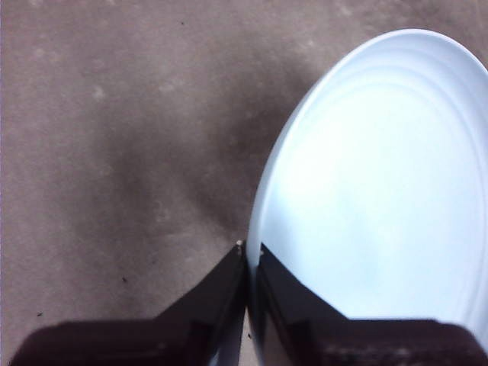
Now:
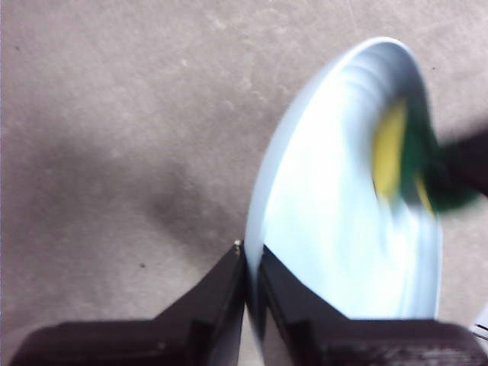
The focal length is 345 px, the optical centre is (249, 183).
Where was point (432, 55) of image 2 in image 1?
out of view
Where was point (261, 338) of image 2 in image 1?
on the gripper
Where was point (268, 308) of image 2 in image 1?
on the gripper
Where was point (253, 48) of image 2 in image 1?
[375, 34]
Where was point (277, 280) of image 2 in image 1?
on the gripper
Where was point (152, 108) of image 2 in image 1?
[280, 80]
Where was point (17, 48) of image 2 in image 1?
[182, 23]
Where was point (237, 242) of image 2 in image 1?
on the gripper
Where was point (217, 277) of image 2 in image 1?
on the gripper
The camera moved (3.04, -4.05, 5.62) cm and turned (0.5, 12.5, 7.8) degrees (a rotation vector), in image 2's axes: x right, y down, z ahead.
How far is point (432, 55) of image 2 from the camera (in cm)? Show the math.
Match in image 1: out of view, so can't triangulate
Estimated depth: about 52.1 cm
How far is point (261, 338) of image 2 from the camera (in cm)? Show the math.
Match in image 1: it moves with the camera, so can't triangulate
Estimated depth: about 10.7 cm
